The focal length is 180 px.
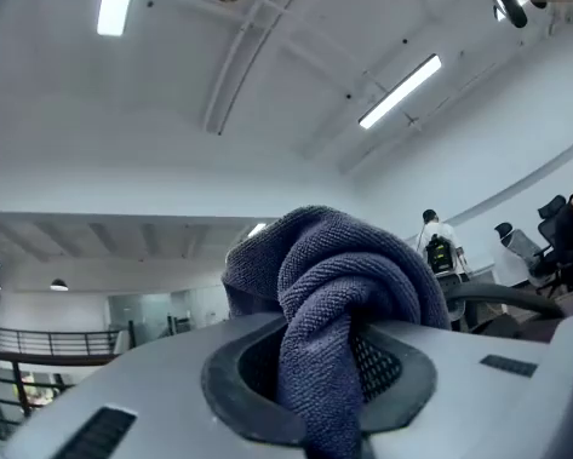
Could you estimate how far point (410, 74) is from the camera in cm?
131.4

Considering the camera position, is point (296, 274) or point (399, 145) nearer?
point (296, 274)

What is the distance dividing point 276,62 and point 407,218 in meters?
3.126

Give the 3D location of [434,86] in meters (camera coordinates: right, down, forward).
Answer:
(2.143, -2.151, 1.725)

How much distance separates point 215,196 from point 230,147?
834 mm

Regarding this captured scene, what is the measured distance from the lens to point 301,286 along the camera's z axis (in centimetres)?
8.0

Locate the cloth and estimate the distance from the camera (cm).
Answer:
(331, 270), 7.6 cm

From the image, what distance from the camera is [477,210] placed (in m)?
1.916

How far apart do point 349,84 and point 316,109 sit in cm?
58.7

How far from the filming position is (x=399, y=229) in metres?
2.955

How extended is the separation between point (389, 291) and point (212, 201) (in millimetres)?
2098

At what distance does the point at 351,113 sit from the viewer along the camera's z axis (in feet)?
7.715

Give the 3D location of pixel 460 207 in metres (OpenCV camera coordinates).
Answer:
(2.724, -0.311, 2.103)

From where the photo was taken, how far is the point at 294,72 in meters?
1.775

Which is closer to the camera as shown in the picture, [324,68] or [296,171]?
[324,68]

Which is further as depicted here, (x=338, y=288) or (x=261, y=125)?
(x=261, y=125)

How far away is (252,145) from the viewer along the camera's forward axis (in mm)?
2542

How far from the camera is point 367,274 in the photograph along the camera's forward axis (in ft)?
0.244
